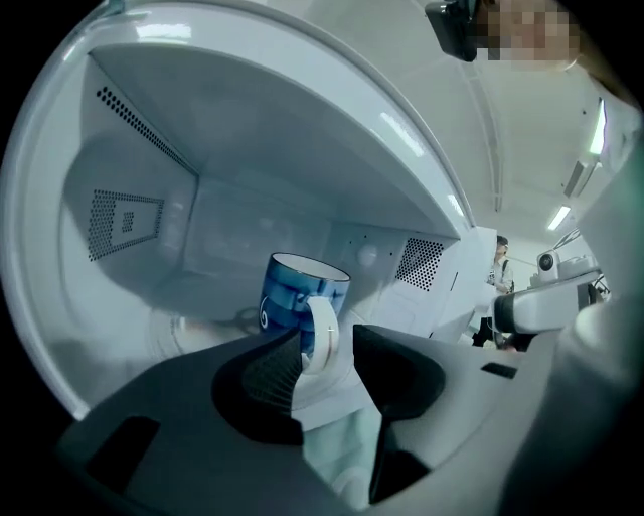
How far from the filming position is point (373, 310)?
196 millimetres

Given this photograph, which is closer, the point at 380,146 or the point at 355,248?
the point at 380,146

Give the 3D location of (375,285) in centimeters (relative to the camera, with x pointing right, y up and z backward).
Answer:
(7.3, -4.2, -20.3)

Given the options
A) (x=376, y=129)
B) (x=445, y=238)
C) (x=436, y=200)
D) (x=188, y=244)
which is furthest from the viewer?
(x=188, y=244)

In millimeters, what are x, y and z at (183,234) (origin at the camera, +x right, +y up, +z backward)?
(-241, 36, -205)

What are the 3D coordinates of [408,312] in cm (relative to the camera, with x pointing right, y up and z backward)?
(9.9, -6.8, -16.0)

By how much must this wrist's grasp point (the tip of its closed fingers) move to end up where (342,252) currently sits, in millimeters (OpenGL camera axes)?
(26, 59, -166)

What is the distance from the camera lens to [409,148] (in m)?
0.07

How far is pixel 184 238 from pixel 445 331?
416mm

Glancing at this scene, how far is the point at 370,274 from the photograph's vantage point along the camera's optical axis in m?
0.21

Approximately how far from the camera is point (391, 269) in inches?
7.39

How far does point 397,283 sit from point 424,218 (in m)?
0.09

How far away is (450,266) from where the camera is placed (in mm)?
138

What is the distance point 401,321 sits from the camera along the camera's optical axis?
0.534 ft

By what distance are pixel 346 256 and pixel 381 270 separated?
0.08 meters

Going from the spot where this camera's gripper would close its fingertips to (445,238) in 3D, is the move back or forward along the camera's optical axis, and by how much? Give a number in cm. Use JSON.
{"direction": "forward", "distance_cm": 3.0}

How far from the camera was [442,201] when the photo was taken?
9.2 centimetres

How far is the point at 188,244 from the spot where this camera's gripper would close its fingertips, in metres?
0.28

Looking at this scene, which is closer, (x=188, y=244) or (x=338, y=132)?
(x=338, y=132)

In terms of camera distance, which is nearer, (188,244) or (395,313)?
(395,313)

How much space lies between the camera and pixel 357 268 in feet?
0.78

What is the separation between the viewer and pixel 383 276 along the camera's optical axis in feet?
0.64

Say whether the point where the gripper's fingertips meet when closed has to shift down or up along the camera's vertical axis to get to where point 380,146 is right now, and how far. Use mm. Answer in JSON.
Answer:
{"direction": "up", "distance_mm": 104}

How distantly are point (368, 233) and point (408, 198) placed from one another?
0.443ft

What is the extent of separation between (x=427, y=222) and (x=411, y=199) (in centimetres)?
4.6

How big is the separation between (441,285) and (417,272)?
1.22 inches

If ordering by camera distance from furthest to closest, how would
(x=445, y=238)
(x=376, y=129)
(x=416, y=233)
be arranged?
(x=416, y=233) → (x=445, y=238) → (x=376, y=129)
